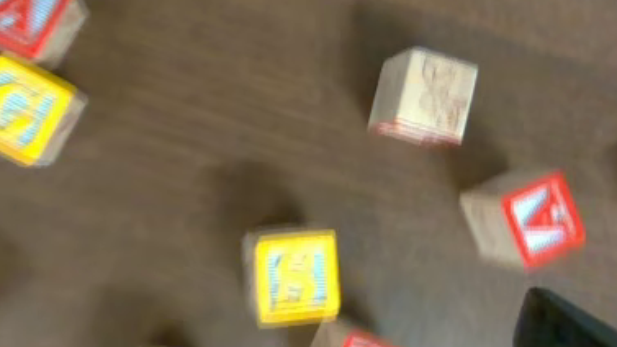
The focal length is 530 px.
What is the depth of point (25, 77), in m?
0.20
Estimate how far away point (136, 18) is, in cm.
23.8
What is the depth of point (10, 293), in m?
0.23
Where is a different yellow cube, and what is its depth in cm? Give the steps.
Position in the image: (18, 117)
Edges: (0, 152), (42, 71)
Apparent size = √((42 − 0)² + (152 − 71)²) = 91 px
Actual size ≈ 3.5 cm
Distance = focal length × actual size / apparent size = 530 × 3.5 / 91 = 20.4 cm
